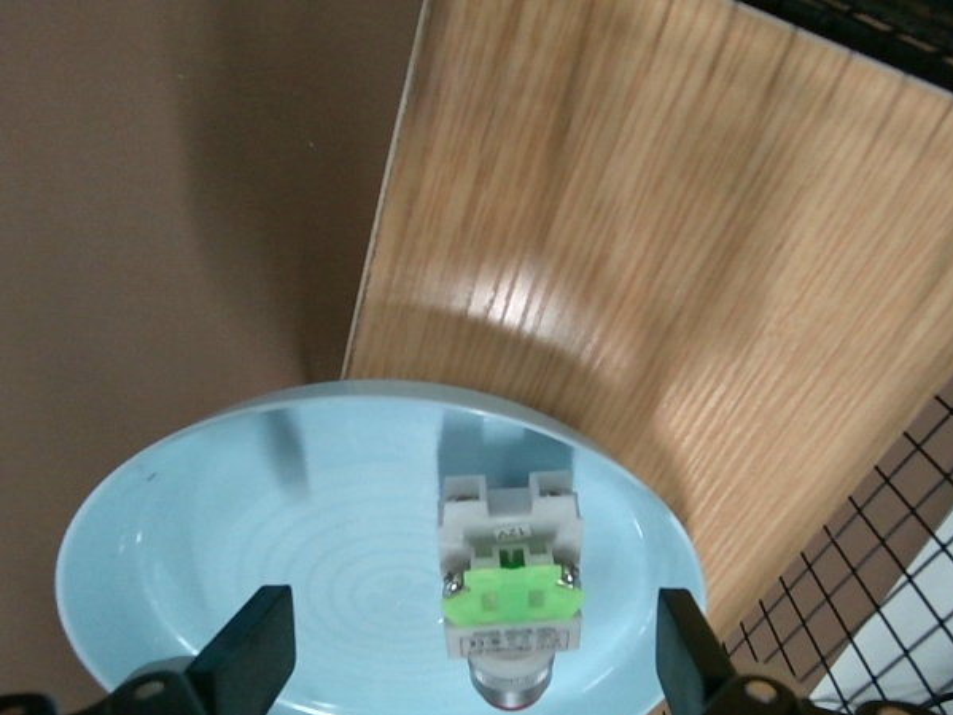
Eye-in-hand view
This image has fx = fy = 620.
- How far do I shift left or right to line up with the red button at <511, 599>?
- I'd say 1.0 cm right.
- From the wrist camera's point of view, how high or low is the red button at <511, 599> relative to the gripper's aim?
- It's 1.0 cm up.
